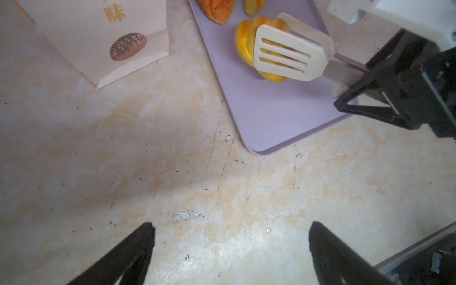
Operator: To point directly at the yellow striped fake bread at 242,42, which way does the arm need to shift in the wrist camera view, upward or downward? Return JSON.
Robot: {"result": "up"}
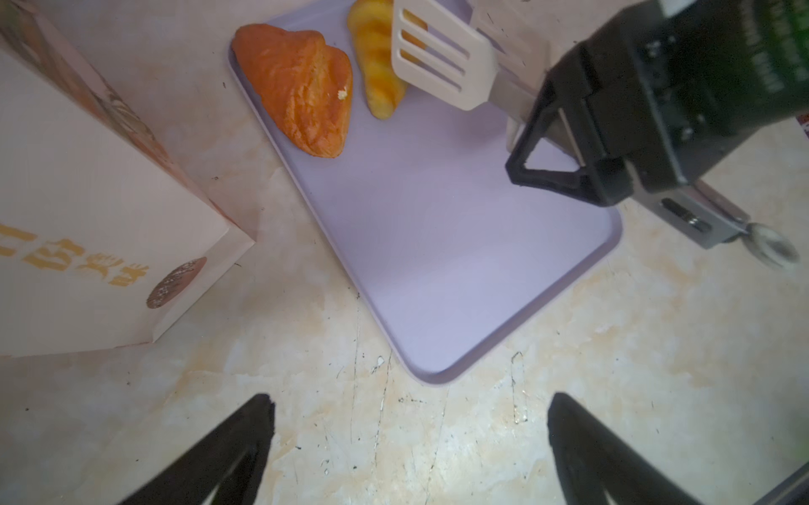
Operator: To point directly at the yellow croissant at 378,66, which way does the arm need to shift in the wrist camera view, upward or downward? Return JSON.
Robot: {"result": "up"}
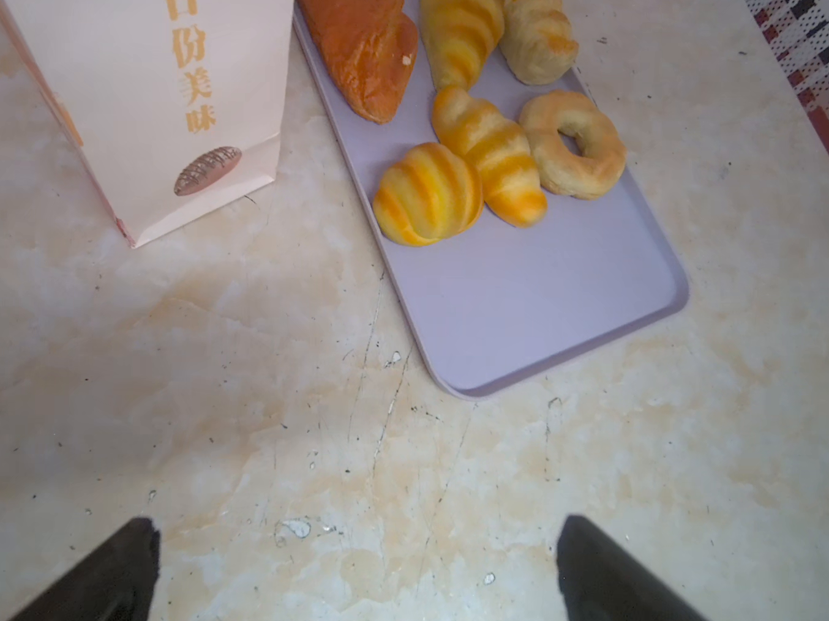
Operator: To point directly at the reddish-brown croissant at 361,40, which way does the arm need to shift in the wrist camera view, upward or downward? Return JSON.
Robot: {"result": "up"}
